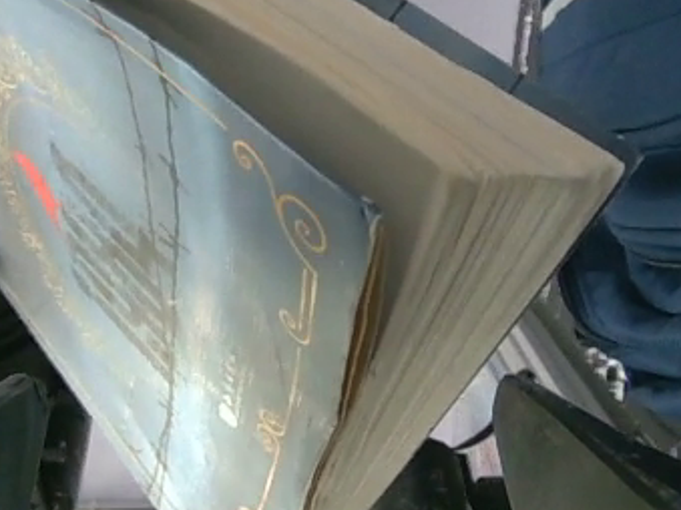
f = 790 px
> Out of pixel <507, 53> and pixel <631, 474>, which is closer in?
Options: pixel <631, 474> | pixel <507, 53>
pixel <631, 474>
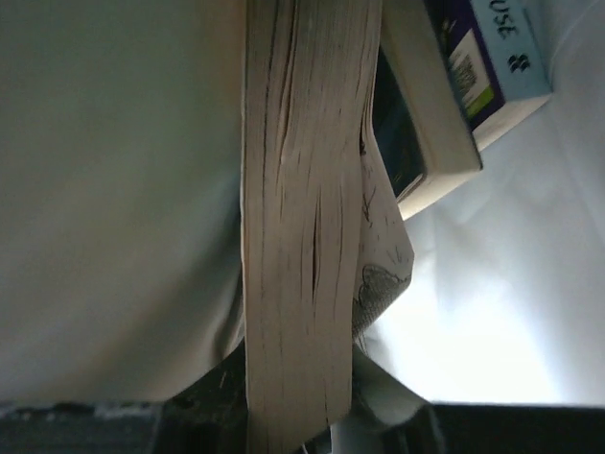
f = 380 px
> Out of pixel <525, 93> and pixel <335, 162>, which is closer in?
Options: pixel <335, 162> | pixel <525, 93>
pixel <335, 162>
